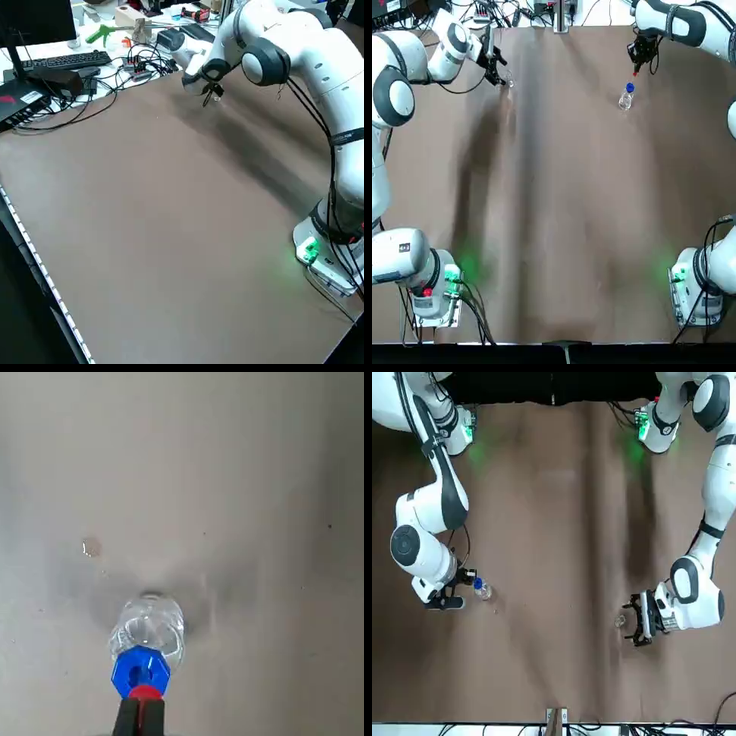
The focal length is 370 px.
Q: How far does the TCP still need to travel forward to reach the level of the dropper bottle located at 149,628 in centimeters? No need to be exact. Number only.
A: 11
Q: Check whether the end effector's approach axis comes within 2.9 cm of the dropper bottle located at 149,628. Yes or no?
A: Yes.
